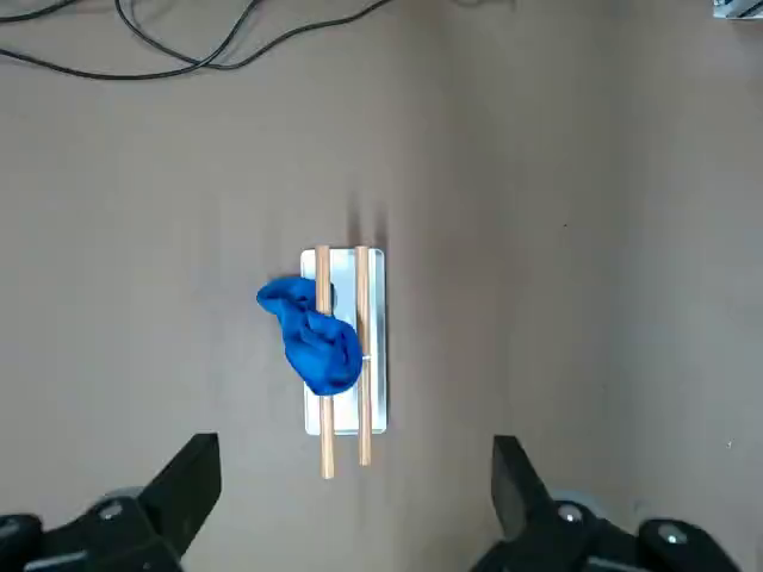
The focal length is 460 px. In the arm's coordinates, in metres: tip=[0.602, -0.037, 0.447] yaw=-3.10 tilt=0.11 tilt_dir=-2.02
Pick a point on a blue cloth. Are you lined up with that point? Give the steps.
Blue cloth: at (324, 352)
Spot straight below the gripper: (364, 330)
Gap right in the image ≈ -0.038 m
Gap up in the image ≈ -0.015 m
Image right, in the arm's axes = (cos(yaw), sin(yaw)) = (cos(-3.10), sin(-3.10)) = (-0.999, -0.042)
Image up, in the arm's axes = (-sin(yaw), cos(yaw)) = (0.042, -0.999)
Move = gap right × image right + gap up × image up = -0.038 × (-0.999, -0.042) + (-0.015) × (0.042, -0.999) = (0.037, 0.017) m
Target = tip + move = (0.602, -0.037) + (0.037, 0.017) = (0.639, -0.020) m
Distance to move = √(0.037² + 0.017²) = 0.041 m
Lined up (within 0.02 m)? 0.041 ≥ 0.02, so no
